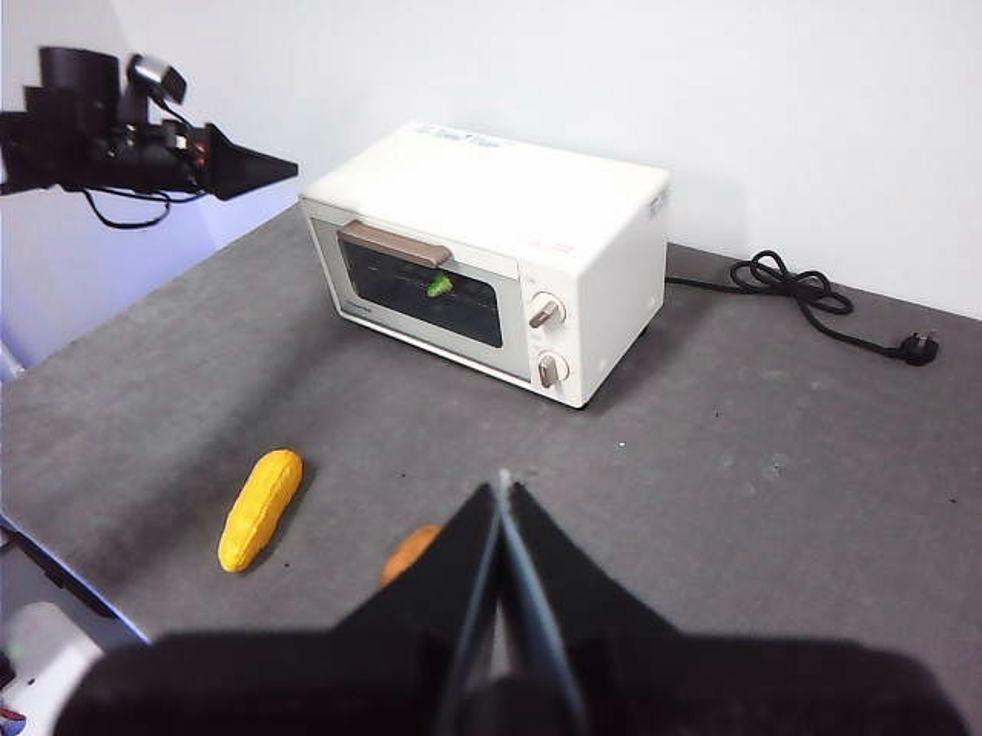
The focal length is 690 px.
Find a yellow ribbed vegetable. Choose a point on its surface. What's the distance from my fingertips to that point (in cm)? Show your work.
Where the fingertips would meet: at (502, 499), depth ≈ 13.4 cm
Yellow ribbed vegetable: at (270, 486), depth ≈ 67.8 cm
Ahead = object depth - fingertip depth = 67.8 - 13.4 = 54.4 cm
Right of the fingertips ≈ -22.7 cm
Down from the fingertips ≈ 9.2 cm
Distance = √(ahead² + right² + down²) = √(54.4² + (-22.7)² + 9.2²) = 59.7 cm
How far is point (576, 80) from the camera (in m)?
0.896
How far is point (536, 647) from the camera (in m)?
0.093
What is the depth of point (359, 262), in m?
0.801
